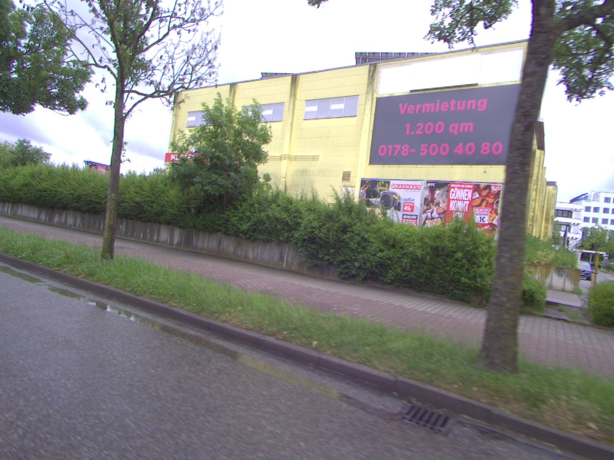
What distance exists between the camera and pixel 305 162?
25819 mm

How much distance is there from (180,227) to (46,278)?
27.0 feet

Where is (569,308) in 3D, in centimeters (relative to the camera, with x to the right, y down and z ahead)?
(698, 202, 967)

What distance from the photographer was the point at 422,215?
1913 cm

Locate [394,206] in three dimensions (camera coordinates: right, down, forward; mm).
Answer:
(4694, -1231, 20063)

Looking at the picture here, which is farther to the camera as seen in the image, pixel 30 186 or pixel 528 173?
pixel 30 186

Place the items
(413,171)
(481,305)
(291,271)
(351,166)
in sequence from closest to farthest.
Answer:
1. (481,305)
2. (291,271)
3. (413,171)
4. (351,166)

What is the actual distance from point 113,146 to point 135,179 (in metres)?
11.0

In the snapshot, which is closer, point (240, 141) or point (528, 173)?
point (528, 173)

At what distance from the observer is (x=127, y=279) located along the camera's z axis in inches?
308

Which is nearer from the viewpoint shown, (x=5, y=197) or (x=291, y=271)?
(x=291, y=271)

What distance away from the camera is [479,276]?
10.1 meters

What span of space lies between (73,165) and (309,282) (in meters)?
19.0

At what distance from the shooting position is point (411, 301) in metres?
9.19

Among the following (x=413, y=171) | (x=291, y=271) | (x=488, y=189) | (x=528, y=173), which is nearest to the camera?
(x=528, y=173)

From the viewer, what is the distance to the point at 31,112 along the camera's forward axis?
57.0ft

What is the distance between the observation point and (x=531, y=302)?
9253 millimetres

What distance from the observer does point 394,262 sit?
435 inches

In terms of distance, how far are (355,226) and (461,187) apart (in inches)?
357

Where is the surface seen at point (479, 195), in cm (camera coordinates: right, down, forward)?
(823, -160, 1770)

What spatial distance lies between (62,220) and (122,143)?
16.6m

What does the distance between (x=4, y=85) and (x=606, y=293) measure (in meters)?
19.2

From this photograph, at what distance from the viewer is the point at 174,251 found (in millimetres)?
15418
